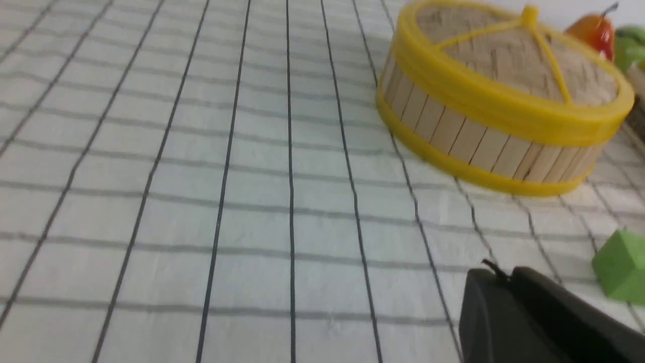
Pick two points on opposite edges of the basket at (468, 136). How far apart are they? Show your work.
Actual size ≈ 20.6 cm
Edges: (395, 29), (596, 160)
Size in pixels = √((596 − 395)² + (160 − 29)²) = 240 px
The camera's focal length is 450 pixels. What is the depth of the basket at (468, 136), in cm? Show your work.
Depth = focal length × actual size ÷ size in pixels = 450 × 20.6 ÷ 240 = 38.6 cm
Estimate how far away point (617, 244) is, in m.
0.320
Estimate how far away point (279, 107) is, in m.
0.413
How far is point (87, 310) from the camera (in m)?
0.232
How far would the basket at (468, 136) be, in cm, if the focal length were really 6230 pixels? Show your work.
Depth = focal length × actual size ÷ size in pixels = 6230 × 20.6 ÷ 240 = 534.7 cm
